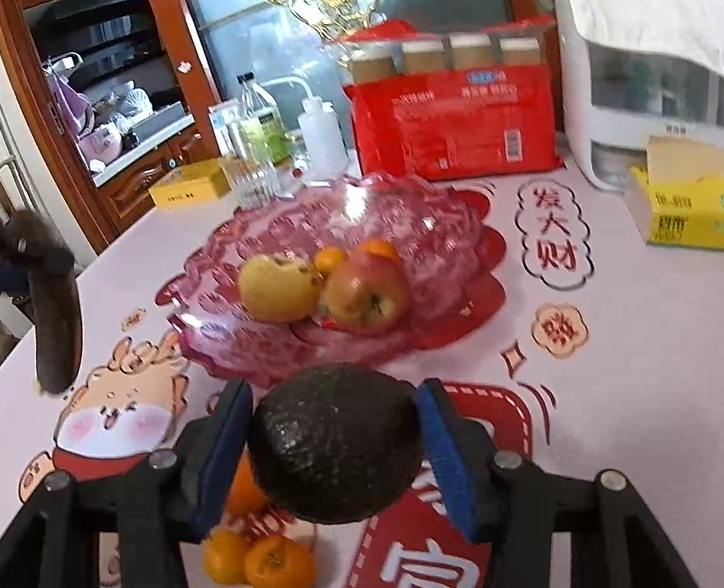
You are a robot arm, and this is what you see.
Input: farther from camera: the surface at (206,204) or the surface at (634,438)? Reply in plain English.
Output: Of the pair the surface at (206,204) and the surface at (634,438), the one farther out is the surface at (206,204).
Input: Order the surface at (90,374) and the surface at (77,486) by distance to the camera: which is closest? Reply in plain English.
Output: Measured from the camera, the closer of the surface at (90,374) and the surface at (77,486) is the surface at (77,486).
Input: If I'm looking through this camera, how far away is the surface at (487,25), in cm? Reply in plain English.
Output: The distance from the camera to the surface at (487,25) is 48.3 cm.
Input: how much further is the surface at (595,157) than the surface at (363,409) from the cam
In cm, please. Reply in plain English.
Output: The additional distance from the camera to the surface at (595,157), beyond the surface at (363,409), is 28.6 cm.
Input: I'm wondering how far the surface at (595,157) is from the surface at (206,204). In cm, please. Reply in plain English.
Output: The 3D distance between the surface at (206,204) and the surface at (595,157) comes to 63.8 cm.
